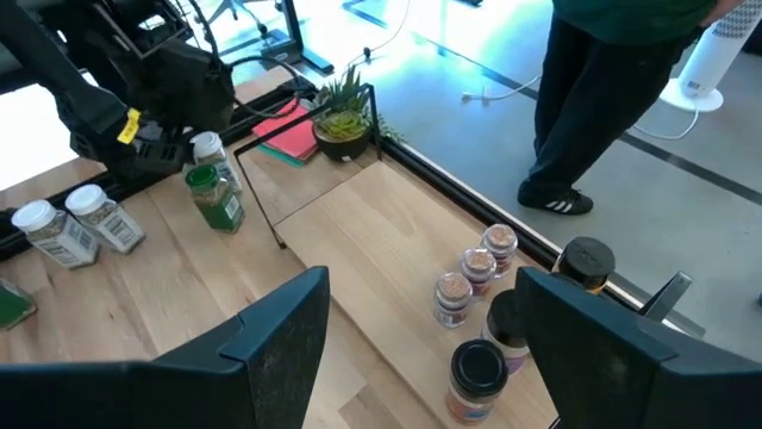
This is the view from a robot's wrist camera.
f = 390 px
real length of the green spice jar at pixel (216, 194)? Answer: 11.0 cm.
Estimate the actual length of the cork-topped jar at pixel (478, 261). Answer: 4.8 cm.
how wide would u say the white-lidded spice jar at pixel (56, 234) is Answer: 5.8 cm.
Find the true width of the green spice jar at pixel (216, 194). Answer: 5.6 cm.
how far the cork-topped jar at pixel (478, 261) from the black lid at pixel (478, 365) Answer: 13.3 cm.
